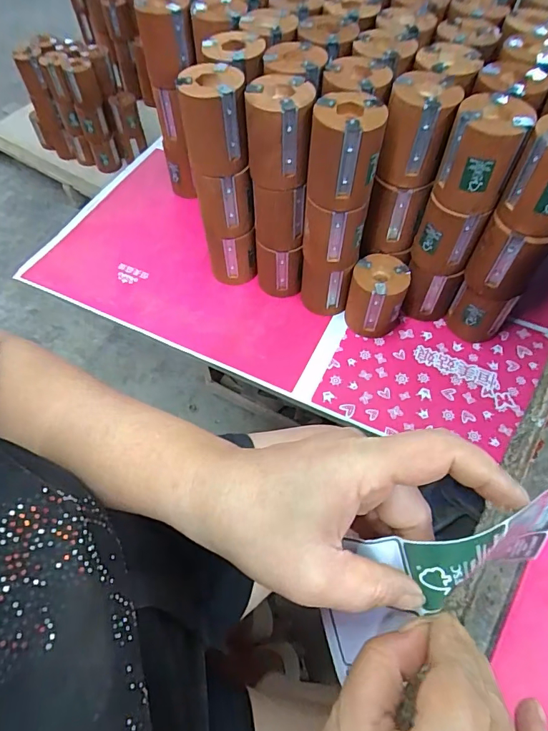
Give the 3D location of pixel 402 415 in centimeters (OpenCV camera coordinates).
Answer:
(17.9, 7.0, 62.6)

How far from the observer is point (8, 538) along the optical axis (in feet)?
0.489

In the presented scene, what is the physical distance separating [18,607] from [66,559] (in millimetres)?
21

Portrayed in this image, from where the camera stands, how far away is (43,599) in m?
0.150

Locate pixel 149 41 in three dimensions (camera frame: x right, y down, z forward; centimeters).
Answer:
(-18.4, -48.0, 66.3)

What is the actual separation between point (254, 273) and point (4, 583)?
2.100 ft

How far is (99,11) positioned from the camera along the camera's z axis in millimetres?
1493

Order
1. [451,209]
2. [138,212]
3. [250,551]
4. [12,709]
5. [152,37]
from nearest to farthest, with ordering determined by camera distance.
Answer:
[12,709] < [250,551] < [451,209] < [152,37] < [138,212]

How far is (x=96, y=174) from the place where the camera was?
1.441 metres

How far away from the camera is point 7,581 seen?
142 millimetres

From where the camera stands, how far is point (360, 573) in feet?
0.572

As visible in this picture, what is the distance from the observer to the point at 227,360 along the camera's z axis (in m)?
0.672

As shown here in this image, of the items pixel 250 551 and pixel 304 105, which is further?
pixel 304 105

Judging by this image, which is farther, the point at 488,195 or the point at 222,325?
the point at 222,325

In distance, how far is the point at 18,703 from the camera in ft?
0.440

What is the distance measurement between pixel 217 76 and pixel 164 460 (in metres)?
0.502

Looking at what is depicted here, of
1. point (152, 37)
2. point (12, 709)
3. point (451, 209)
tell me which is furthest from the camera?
point (152, 37)

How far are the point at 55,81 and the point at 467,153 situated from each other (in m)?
1.240

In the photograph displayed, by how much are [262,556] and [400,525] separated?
62mm

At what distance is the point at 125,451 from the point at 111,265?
64.2 cm

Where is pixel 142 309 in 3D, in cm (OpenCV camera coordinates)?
(-21.2, -9.0, 72.1)

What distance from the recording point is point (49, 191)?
4.895 feet
